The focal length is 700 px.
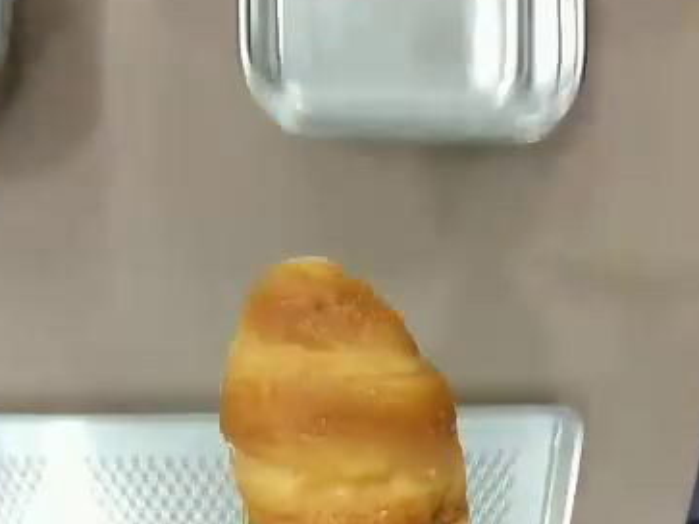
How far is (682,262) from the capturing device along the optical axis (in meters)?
0.33

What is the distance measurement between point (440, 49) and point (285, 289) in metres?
0.21

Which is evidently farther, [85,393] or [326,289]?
[85,393]

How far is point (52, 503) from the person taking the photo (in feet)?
1.04

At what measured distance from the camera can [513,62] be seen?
29.3 centimetres

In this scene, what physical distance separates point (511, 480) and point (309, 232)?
16.1cm

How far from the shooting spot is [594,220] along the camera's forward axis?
1.047 ft

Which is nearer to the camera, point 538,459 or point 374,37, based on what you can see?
point 374,37

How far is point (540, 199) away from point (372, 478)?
22.8 cm

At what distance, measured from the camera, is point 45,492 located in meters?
0.32

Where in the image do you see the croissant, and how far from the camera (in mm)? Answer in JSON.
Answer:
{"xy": [339, 478], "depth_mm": 113}

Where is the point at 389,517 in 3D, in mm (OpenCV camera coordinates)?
(7, 43, 113)

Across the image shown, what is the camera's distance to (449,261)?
0.32m

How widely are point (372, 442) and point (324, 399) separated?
0.036ft

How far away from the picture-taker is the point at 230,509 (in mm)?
325

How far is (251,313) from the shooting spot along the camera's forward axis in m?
0.13

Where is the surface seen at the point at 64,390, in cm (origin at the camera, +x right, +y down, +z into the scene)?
(-13.6, 5.8, 31.0)
